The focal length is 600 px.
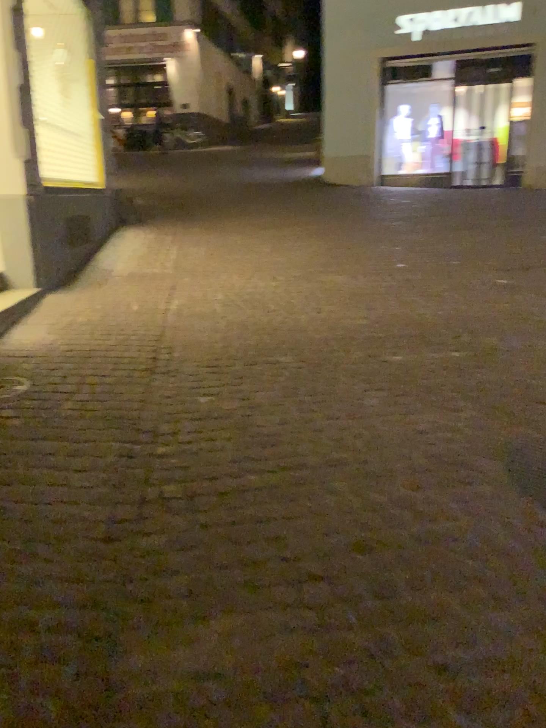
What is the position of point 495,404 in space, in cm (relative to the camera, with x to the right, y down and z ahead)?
(113, 24, 306)

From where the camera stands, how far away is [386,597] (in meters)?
1.83

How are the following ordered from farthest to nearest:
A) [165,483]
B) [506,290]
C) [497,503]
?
[506,290], [165,483], [497,503]

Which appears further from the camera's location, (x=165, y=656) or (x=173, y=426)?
(x=173, y=426)

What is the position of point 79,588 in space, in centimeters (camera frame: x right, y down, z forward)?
(-60, 72, 187)

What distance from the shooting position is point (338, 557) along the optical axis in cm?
200

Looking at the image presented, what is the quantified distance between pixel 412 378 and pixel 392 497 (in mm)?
1188

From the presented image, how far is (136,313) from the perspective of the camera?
4547 mm

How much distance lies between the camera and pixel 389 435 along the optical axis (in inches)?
109

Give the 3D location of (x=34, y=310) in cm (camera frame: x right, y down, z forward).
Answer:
(-180, -35, 457)

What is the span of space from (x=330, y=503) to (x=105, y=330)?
2.45 metres

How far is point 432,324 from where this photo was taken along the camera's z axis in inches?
167

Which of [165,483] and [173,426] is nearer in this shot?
[165,483]

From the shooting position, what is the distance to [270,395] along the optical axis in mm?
3213

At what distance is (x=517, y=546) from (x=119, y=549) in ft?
4.42

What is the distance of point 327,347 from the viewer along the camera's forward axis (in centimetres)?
386

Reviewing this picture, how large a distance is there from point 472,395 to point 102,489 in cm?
191

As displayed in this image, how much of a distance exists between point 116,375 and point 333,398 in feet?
4.08

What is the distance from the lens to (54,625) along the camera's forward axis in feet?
5.68

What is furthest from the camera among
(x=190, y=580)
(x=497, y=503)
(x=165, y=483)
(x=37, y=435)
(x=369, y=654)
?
(x=37, y=435)

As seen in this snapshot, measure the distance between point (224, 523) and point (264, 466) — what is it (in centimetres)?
41

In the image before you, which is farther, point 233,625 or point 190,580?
point 190,580

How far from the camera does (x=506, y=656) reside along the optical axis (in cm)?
162
